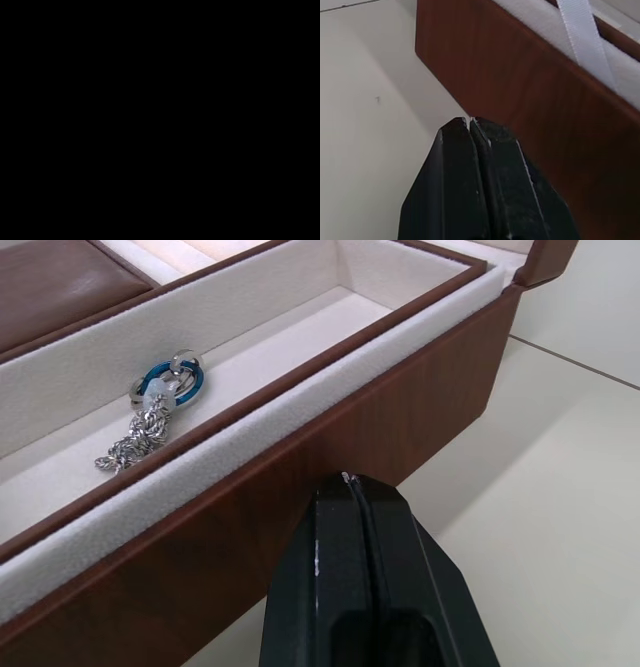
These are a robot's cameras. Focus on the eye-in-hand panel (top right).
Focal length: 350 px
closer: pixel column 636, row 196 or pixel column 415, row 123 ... Pixel column 636, row 196
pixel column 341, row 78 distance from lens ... 0.158 m
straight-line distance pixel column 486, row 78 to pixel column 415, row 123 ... 0.038 m
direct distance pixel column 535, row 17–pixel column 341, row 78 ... 0.099 m
